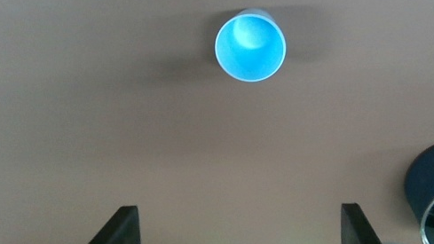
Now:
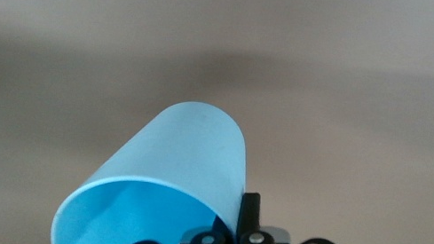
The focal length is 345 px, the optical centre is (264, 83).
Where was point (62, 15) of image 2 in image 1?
[50, 17]
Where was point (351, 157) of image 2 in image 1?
[283, 81]
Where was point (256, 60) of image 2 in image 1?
[199, 22]
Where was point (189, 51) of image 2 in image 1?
[151, 25]
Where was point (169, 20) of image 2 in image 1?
[132, 5]
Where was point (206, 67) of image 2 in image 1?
[165, 35]
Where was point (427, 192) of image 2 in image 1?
[341, 95]
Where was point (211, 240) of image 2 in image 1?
on the gripper
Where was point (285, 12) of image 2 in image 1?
out of view
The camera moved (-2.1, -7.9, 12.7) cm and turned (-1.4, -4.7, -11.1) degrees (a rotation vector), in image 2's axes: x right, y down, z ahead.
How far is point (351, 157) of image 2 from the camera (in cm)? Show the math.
Match in image 1: (283, 81)
Lens distortion: small
Without the rotation = (283, 81) rotated by (1.4, 4.7, 11.1) degrees = (312, 79)
Parallax in y = 79 − 157 = -78 px
Pixels from centre = 79 − 83 = -4 px
Depth = (focal length × move down − pixels from centre × move ahead) ÷ parallax = (345 × (-7.9) − (-4) × 12.7) ÷ (-78) = (-2725.5 − (-50.8)) ÷ (-78) = -2674.7 ÷ (-78) = 34.3 cm
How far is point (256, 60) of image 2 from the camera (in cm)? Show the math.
Match in image 1: (199, 22)
Lens distortion: small
Without the rotation = (199, 22) rotated by (1.4, 4.7, 11.1) degrees = (241, 5)
Parallax in y = 5 − 60 = -55 px
Pixels from centre = 5 − 83 = -78 px
Depth = (focal length × move down − pixels from centre × move ahead) ÷ parallax = (345 × (-7.9) − (-78) × 12.7) ÷ (-55) = (-2725.5 − (-990.6)) ÷ (-55) = -1734.9 ÷ (-55) = 31.5 cm
